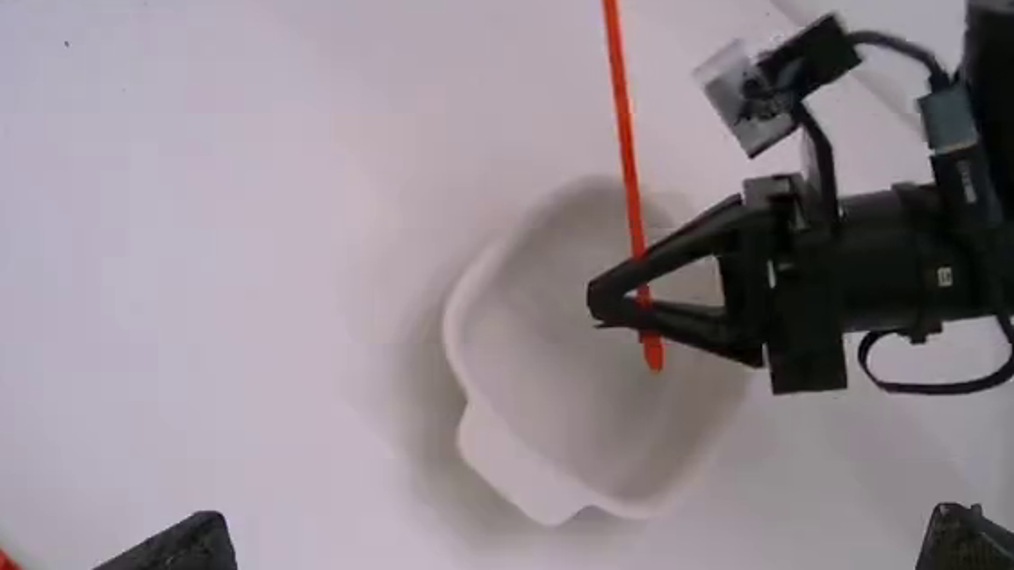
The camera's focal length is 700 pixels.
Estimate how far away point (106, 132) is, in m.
0.32
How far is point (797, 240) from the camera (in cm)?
26.4
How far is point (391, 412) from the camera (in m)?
0.31
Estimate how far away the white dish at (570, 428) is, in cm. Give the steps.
True size ≈ 14.6 cm
Edge pixels: (491, 244), (666, 506)
Apparent size = sqrt((666 - 491)^2 + (506 - 244)^2) = 315 px
Depth = focal length * true size / apparent size = 700 * 14.6 / 315 = 32.4 cm
